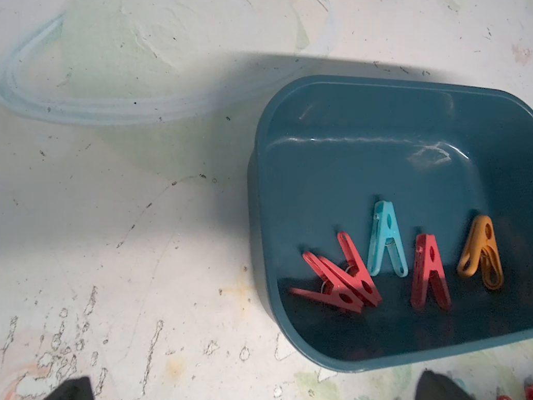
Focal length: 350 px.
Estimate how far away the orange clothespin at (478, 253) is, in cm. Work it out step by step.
Real size ≈ 3.3 cm
Edges: (459, 258), (497, 250)
Size in pixels = √((497 − 459)² + (258 − 250)²) = 39 px
Distance = focal length × real size ÷ size in pixels = 350 × 3.3 ÷ 39 = 29.6 cm
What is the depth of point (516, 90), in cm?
37.2
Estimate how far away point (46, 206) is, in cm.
22.2
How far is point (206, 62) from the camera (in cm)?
27.3
